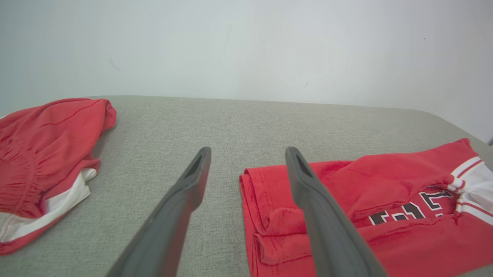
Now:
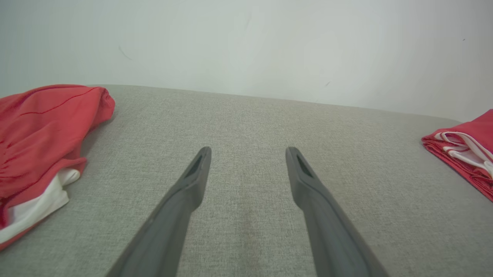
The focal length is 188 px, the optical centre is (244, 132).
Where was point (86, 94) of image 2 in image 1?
[92, 105]
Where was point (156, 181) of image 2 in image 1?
[161, 174]
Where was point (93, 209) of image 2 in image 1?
[112, 198]
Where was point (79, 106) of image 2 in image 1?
[88, 116]
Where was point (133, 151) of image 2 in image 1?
[138, 152]
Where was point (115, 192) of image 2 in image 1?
[128, 184]
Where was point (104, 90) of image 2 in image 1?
[107, 101]
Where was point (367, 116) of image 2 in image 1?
[338, 111]
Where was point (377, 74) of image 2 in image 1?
[349, 74]
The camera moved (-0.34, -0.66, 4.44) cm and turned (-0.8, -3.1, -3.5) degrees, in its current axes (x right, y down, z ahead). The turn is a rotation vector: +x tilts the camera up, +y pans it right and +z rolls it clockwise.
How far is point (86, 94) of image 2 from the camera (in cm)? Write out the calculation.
In image 1: (92, 105)
Lens distortion: small
Without the rotation = (92, 105) rotated by (0.8, 3.1, 3.5) degrees = (110, 95)
Parallax in x = 110 − 86 = 24 px
Pixels from centre = 110 − 244 = -134 px
Depth = (focal length × move right − pixels from centre × move ahead) / parallax = (188 × (-0.34) − (-134) × 4.44) / 24 = (-63.92 − (-594.96)) / 24 = 531.04 / 24 = 22.1 cm
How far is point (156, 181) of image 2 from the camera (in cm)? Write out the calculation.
In image 1: (161, 174)
Lens distortion: small
Without the rotation = (161, 174) rotated by (0.8, 3.1, 3.5) degrees = (171, 166)
Parallax in x = 171 − 156 = 15 px
Pixels from centre = 171 − 244 = -73 px
Depth = (focal length × move right − pixels from centre × move ahead) / parallax = (188 × (-0.34) − (-73) × 4.44) / 15 = (-63.92 − (-324.12)) / 15 = 260.2 / 15 = 17.3 cm
